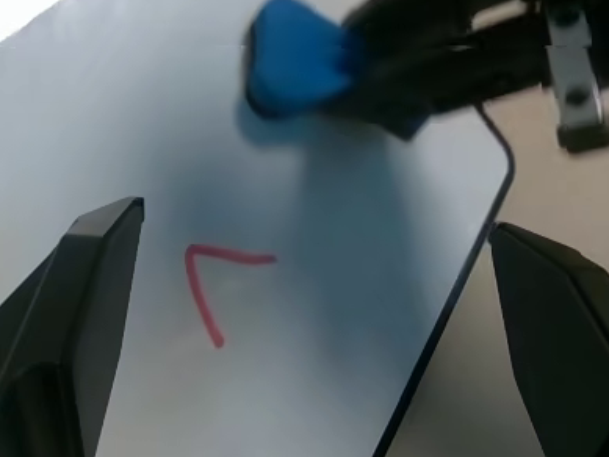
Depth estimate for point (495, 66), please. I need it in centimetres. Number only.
19.9

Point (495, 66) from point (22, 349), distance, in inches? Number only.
6.6

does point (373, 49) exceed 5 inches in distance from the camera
yes

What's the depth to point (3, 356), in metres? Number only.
0.077

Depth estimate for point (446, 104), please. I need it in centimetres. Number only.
21.6

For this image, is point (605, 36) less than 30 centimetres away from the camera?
yes

